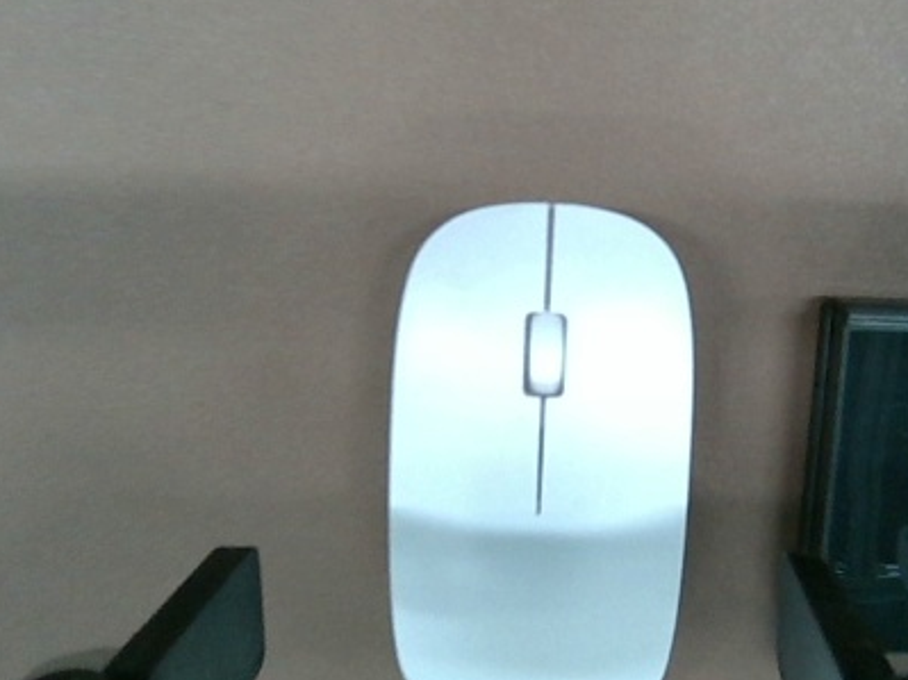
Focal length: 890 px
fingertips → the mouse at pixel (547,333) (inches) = 2
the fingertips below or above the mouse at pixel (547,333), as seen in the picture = below
